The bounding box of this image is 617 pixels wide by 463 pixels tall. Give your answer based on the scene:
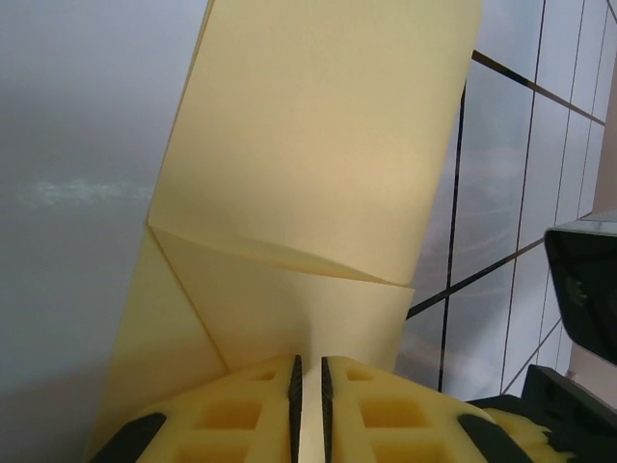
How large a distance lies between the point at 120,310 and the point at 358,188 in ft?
0.23

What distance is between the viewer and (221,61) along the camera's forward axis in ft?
0.24

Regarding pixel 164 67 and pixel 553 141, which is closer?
pixel 164 67

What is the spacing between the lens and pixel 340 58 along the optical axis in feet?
0.32

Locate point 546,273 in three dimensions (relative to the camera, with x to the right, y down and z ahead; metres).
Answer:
(0.197, 0.033, 0.311)

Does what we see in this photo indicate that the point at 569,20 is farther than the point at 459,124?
Yes

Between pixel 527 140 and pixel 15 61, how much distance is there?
9.63 inches

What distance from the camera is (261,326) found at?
89 millimetres

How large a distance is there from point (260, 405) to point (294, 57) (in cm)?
7.3

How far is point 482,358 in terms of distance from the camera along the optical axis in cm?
21.8

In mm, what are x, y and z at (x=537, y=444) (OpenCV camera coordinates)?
(66, 60, 107)

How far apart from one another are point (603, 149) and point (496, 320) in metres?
0.37

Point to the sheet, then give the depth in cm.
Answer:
(318, 145), 9.6 cm

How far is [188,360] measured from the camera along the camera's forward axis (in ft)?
0.25

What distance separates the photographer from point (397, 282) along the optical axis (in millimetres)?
133

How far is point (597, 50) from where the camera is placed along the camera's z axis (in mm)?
337

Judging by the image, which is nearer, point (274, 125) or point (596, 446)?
point (274, 125)

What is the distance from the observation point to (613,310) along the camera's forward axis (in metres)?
0.11
